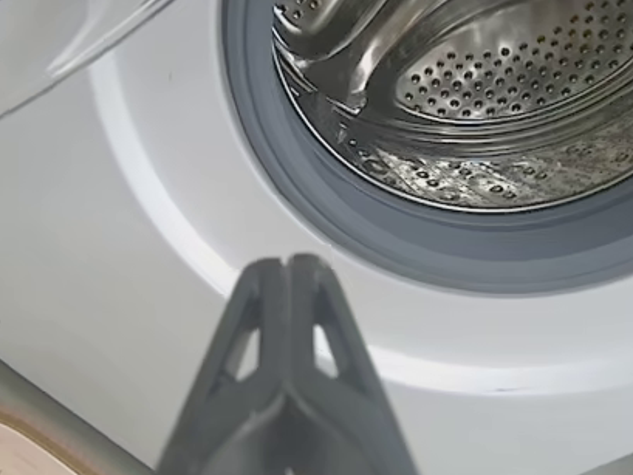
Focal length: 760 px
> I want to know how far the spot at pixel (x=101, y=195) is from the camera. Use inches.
about 19.8in
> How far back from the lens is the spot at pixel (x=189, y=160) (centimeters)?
about 49.7cm
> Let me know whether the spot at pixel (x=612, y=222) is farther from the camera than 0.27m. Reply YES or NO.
YES
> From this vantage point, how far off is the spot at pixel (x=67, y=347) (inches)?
about 23.6in
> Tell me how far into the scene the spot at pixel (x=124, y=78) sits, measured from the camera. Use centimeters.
about 47.1cm
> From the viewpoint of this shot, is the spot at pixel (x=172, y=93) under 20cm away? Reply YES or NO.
NO
